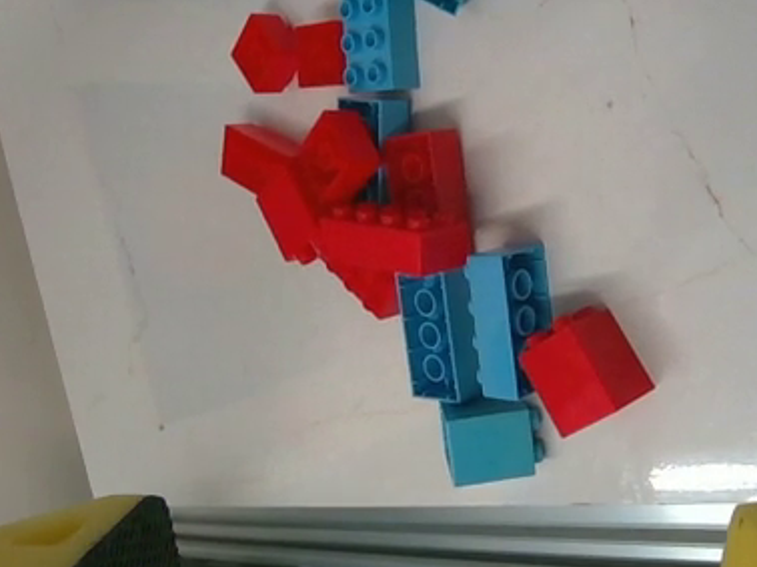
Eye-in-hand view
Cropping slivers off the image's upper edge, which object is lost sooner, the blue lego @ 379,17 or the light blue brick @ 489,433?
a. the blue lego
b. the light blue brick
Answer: a
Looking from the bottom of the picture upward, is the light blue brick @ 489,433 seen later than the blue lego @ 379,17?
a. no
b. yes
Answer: a
